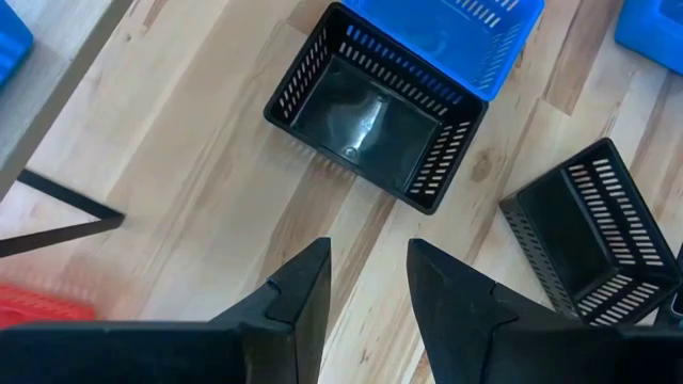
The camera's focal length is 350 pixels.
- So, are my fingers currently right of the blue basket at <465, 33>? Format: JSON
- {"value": false}
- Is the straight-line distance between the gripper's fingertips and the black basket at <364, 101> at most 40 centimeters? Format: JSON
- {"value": true}
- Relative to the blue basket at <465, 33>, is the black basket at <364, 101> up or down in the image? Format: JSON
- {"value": "down"}
